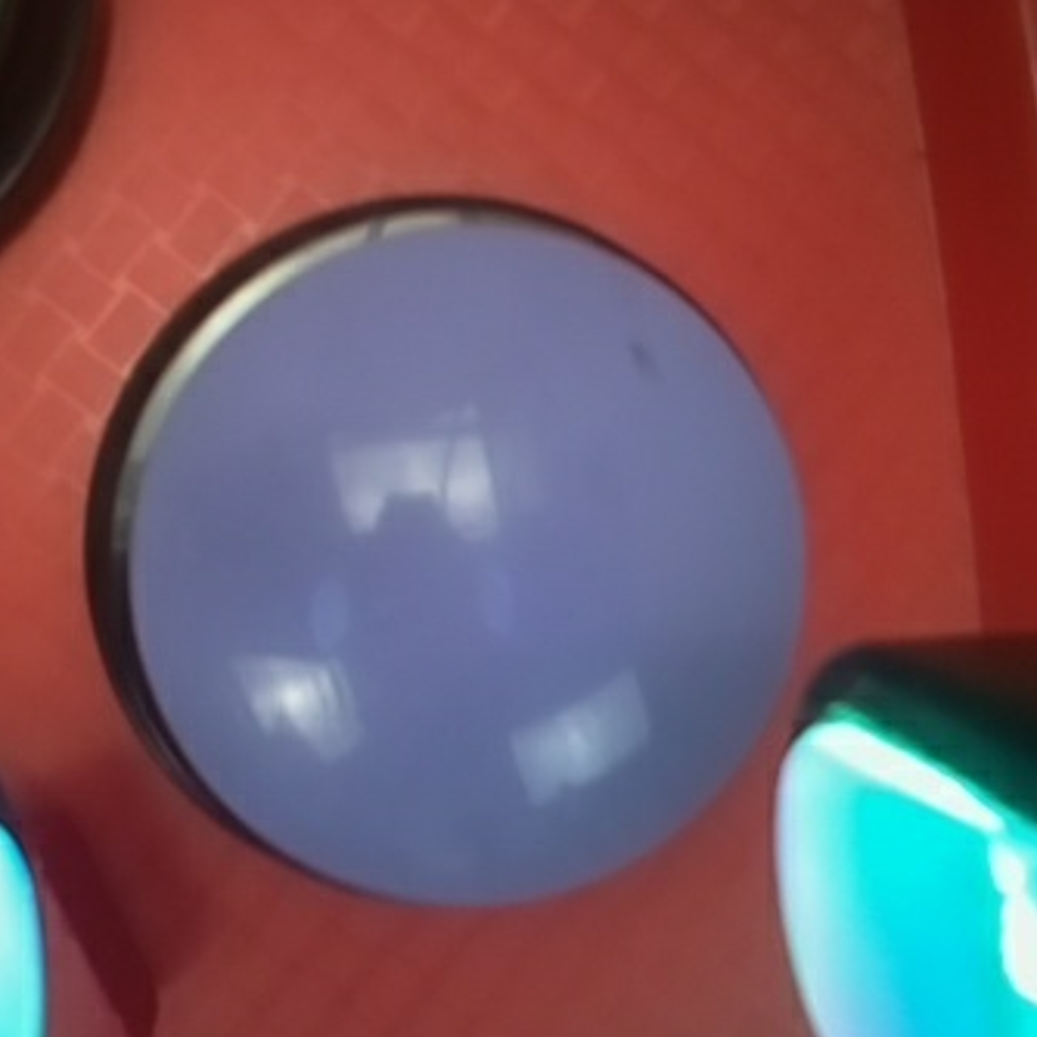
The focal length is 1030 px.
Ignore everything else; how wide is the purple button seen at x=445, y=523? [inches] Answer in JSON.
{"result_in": 3.0}
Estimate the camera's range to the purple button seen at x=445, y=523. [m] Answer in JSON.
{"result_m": 0.102}
